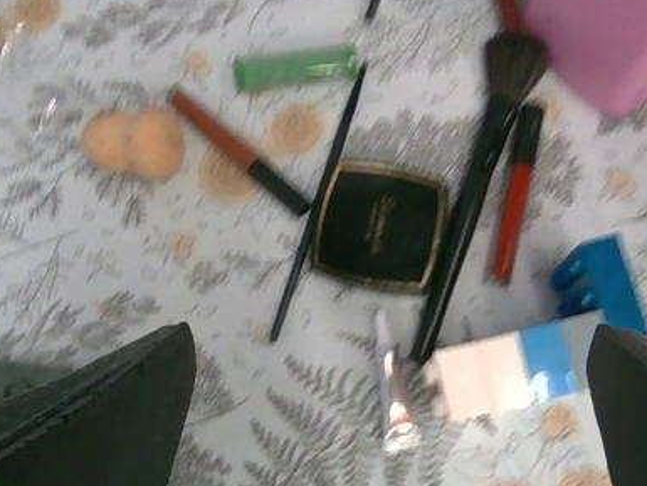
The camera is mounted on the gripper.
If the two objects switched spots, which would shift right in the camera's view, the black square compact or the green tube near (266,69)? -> the green tube
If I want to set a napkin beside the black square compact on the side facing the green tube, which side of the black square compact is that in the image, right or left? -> left
